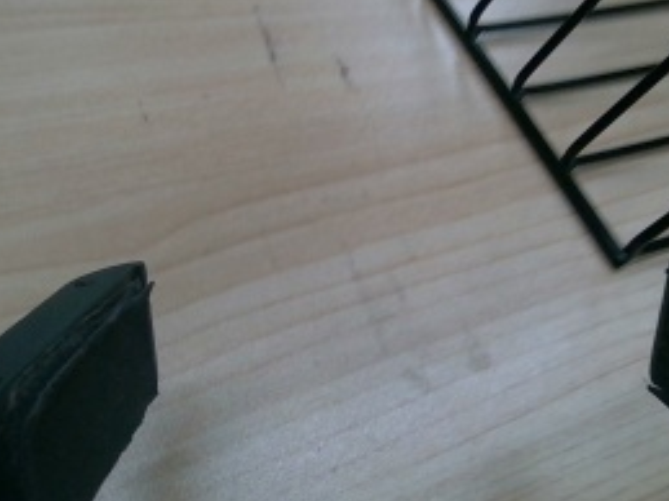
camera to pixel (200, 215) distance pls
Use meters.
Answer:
~0.151 meters.
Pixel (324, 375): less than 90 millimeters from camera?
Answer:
No.
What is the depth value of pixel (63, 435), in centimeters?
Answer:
~6.7 centimeters.
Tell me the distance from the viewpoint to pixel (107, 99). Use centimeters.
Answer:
~16.9 centimeters.
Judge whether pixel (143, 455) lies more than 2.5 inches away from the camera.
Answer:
Yes.
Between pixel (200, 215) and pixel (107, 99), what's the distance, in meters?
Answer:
~0.051 meters.
